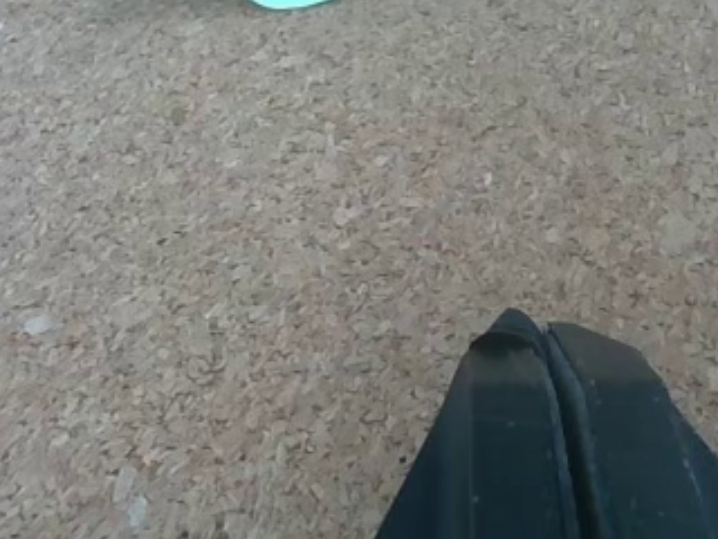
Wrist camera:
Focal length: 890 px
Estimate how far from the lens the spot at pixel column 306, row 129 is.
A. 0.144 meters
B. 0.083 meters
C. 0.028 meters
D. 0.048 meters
A. 0.144 meters
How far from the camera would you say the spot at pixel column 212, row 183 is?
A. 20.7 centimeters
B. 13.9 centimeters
B. 13.9 centimeters
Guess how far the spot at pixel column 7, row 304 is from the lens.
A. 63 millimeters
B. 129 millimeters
B. 129 millimeters
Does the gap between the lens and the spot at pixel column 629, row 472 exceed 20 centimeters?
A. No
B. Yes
A. No
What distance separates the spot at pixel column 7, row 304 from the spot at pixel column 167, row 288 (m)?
0.023 meters.
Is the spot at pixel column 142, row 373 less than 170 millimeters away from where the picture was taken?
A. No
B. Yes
B. Yes
